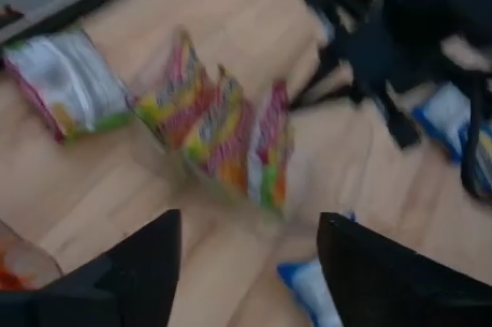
**Question:** Determine the physical width of the packet near (74, 90).
1) 0.05m
2) 0.09m
**Answer:** 2) 0.09m

